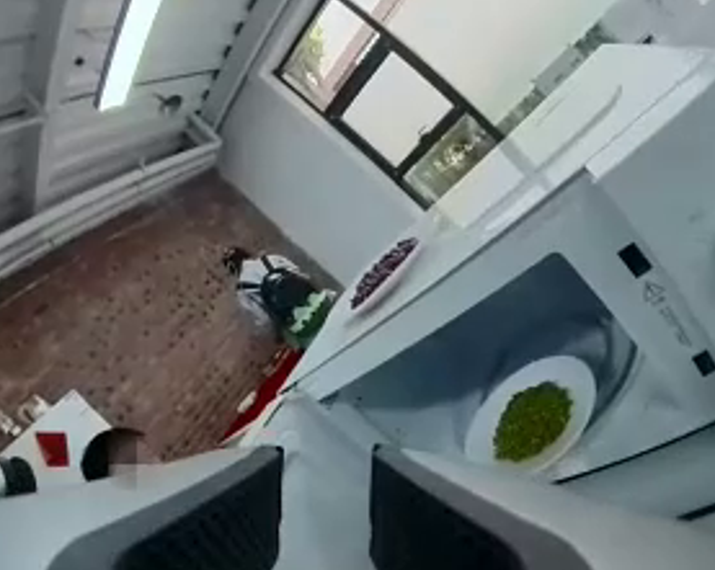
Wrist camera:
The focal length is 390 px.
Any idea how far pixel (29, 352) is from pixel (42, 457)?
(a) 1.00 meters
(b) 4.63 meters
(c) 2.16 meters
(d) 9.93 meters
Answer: a
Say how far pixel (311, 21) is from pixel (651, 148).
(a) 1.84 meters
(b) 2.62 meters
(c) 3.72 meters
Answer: c
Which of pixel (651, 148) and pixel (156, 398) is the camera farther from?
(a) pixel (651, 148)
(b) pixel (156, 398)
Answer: b
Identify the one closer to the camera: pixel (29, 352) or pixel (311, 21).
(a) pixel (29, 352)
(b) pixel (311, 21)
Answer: a
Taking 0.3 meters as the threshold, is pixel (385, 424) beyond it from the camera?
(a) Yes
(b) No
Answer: a
